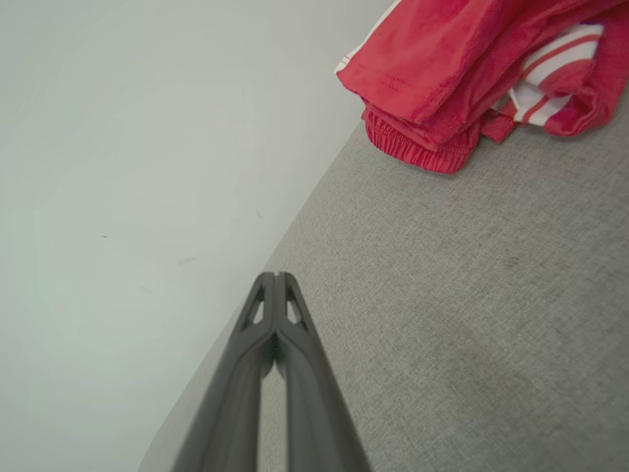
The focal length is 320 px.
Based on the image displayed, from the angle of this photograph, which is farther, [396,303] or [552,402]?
[396,303]

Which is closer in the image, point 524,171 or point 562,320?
point 562,320

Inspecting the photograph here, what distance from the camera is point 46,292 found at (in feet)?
1.166

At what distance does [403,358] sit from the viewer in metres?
0.191

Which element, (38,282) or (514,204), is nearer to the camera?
(514,204)

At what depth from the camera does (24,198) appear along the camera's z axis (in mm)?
312

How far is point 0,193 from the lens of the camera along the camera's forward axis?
0.996 feet

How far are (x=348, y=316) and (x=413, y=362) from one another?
68 millimetres

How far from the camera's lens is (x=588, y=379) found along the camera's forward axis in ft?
0.415

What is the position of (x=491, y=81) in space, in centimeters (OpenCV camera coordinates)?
(7.8, -6.8, 14.9)

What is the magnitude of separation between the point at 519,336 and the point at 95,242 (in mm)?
402

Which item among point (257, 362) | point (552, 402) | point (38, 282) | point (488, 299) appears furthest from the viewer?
point (38, 282)

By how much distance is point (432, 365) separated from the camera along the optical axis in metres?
0.176

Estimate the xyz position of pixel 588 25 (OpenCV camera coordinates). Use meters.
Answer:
(0.110, -0.085, 0.135)

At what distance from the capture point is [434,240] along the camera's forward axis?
0.213m

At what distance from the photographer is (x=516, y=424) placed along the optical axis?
5.40 inches

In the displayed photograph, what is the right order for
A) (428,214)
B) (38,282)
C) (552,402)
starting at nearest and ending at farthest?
(552,402), (428,214), (38,282)

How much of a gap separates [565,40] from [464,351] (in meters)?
0.143

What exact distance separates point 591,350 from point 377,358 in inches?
4.20

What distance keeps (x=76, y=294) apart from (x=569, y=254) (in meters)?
0.463

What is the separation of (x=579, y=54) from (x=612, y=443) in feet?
0.475

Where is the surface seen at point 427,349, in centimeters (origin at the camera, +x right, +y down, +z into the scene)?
(6.1, 6.2, 18.2)

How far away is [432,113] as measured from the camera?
152mm
